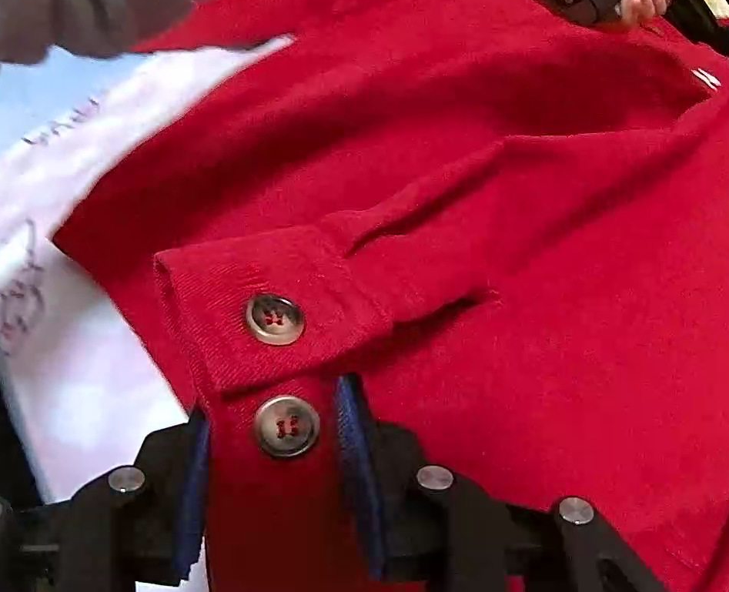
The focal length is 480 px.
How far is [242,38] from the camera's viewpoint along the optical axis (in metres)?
0.469

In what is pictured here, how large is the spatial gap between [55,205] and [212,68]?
224 millimetres

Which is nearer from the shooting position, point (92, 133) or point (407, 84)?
point (407, 84)

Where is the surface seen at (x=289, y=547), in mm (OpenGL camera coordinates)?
(-16, -61, -101)

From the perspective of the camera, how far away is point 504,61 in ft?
1.034

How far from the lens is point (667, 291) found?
202 mm

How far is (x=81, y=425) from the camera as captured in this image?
0.688ft

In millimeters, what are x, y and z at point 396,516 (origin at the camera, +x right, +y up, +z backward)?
(7, -37, -73)

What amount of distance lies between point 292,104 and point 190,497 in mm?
301

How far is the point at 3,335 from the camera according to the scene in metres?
0.254

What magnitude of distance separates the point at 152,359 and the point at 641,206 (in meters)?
0.278

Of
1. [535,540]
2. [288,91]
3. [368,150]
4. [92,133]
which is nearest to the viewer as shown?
[535,540]

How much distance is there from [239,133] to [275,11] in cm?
25.4

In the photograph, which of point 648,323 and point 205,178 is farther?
point 205,178

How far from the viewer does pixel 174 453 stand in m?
0.086

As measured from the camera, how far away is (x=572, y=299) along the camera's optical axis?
0.202 meters

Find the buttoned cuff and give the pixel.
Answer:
[274,326]

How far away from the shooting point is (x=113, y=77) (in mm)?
481
